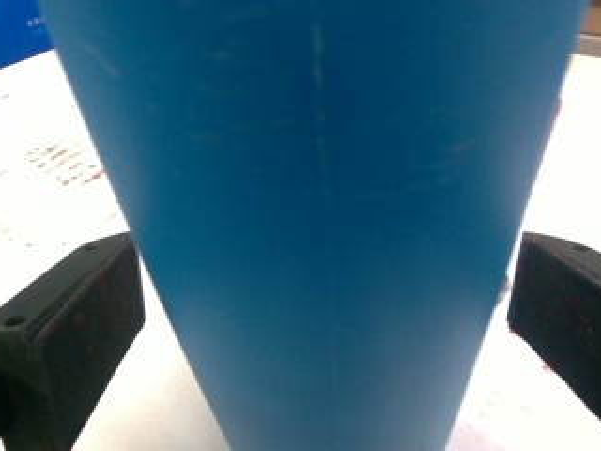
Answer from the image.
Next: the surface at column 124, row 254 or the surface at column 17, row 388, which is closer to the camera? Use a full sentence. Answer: Between the surface at column 17, row 388 and the surface at column 124, row 254, the nearer to the camera turns out to be the surface at column 17, row 388.
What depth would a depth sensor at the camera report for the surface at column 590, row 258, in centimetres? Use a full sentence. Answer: The depth at the surface at column 590, row 258 is 8.0cm.
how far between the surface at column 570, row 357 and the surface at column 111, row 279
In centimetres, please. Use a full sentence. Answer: Between the surface at column 570, row 357 and the surface at column 111, row 279, the distance is 9.0cm.
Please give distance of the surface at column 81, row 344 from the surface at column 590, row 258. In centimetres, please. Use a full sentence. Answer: From the surface at column 81, row 344 to the surface at column 590, row 258 it is 9.5cm.
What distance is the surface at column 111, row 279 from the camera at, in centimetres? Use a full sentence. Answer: The photo places the surface at column 111, row 279 at a depth of 7.8cm.
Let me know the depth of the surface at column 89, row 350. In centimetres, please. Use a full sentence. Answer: The camera's distance to the surface at column 89, row 350 comes out to 7.0cm.
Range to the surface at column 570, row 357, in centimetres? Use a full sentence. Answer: From the lens, the surface at column 570, row 357 is about 8.1cm away.
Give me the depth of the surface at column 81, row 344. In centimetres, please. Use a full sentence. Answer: The estimated depth of the surface at column 81, row 344 from the camera is 6.8cm.
